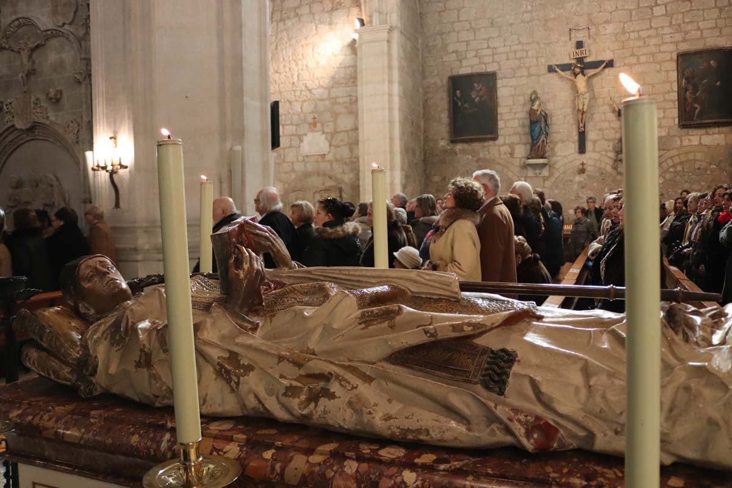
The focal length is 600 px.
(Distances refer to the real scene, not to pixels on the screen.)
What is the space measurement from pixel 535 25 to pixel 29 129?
33.5 feet

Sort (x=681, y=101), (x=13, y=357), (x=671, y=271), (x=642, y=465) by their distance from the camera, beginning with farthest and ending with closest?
(x=681, y=101) → (x=671, y=271) → (x=13, y=357) → (x=642, y=465)

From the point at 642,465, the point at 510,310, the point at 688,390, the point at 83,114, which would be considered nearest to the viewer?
the point at 642,465

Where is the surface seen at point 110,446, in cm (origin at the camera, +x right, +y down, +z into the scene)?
(-70, 55, 163)

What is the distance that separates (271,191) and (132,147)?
6.25 feet

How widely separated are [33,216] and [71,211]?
459mm

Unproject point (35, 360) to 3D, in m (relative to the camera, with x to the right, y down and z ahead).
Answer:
(-1.06, 0.38, 1.92)

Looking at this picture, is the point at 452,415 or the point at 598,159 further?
the point at 598,159

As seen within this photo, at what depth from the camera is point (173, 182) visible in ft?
3.43

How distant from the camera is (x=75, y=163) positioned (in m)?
7.12

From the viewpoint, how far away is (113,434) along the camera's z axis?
5.38ft

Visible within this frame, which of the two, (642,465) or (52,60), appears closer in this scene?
(642,465)

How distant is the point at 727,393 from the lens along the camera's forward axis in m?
1.27

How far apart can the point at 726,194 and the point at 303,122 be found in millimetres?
9753

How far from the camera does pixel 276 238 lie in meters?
2.13

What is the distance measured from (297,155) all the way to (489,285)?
39.1 ft

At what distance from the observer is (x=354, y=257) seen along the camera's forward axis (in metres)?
4.33

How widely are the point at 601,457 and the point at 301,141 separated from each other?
12624 millimetres

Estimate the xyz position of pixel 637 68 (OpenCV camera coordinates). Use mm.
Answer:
(5676, -3675, 12477)

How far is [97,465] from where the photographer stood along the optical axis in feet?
5.56

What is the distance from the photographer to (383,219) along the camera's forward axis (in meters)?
2.21

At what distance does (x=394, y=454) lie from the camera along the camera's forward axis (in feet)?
4.60

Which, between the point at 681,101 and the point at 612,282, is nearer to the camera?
the point at 612,282
